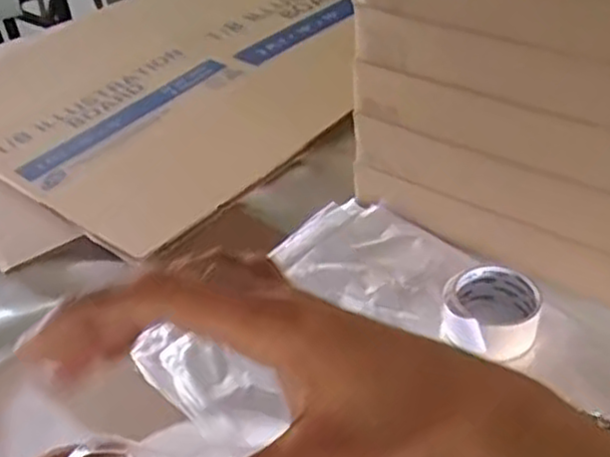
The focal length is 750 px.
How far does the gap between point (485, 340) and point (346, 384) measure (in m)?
0.484

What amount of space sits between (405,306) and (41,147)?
58.7 centimetres

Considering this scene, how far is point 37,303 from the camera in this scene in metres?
0.808

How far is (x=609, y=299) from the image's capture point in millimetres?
747

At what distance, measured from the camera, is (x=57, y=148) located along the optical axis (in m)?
1.025

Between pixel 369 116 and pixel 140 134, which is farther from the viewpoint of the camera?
pixel 140 134

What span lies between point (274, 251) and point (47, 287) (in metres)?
0.257

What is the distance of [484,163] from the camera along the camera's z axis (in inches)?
29.99

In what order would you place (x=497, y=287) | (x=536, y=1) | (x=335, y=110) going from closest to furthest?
(x=536, y=1) < (x=497, y=287) < (x=335, y=110)

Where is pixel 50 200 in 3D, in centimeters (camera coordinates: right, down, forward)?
(-32.3, -3.5, 94.5)

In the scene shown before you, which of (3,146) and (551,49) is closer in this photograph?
(551,49)

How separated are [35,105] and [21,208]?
271 millimetres

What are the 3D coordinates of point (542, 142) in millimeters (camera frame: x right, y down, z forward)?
(224, -81, 713)

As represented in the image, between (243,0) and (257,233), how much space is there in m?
0.700

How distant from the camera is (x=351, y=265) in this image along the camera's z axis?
2.678ft

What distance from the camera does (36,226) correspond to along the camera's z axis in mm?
901

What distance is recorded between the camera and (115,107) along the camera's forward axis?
1.120 meters

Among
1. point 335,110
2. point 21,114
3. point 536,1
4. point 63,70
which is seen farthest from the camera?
point 63,70

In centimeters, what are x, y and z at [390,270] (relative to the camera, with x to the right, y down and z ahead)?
(9.1, 4.5, 80.8)

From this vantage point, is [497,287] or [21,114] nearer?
[497,287]

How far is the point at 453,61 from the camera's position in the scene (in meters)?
0.724

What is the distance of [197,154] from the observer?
1.004 metres

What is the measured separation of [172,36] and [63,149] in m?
0.383
